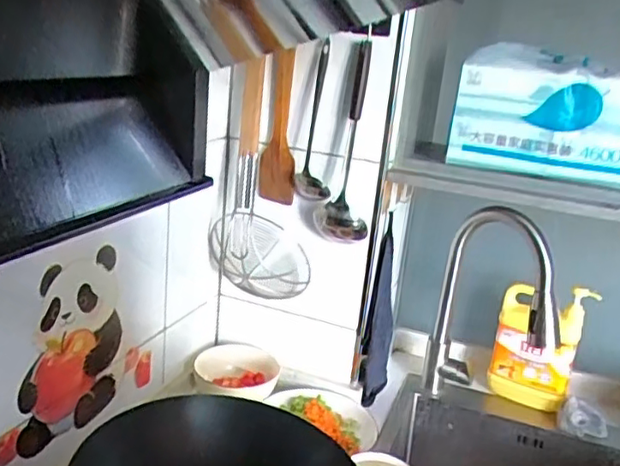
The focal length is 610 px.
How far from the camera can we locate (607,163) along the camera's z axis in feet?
3.29

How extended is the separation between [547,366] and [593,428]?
0.15m

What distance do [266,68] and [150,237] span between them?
1.189 feet

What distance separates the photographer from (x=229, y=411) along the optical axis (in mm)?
813

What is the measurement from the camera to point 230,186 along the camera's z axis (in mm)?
1134

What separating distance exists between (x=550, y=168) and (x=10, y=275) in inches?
32.42

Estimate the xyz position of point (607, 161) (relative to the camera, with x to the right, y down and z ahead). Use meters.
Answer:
(0.487, -0.117, 1.003)

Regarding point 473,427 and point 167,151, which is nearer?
point 167,151

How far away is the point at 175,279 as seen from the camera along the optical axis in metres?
1.15

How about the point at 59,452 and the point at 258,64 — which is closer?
the point at 59,452

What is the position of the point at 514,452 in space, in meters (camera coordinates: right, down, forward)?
(0.409, 0.440, 1.225)

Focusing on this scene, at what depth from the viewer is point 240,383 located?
116.8cm

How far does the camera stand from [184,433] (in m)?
0.75

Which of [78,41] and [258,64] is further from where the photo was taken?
[78,41]

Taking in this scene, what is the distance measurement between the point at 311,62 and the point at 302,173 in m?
0.19

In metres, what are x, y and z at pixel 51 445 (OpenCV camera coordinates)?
(-0.353, 0.290, 0.837)

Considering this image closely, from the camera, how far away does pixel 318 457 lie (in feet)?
2.56

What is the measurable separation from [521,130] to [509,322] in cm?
44.4

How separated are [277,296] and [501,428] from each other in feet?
1.75

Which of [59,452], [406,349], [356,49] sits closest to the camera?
[59,452]

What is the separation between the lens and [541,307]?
108.4cm

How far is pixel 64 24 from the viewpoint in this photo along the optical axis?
1.31 metres

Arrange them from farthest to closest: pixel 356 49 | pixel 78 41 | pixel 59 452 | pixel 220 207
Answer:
pixel 78 41 → pixel 220 207 → pixel 356 49 → pixel 59 452
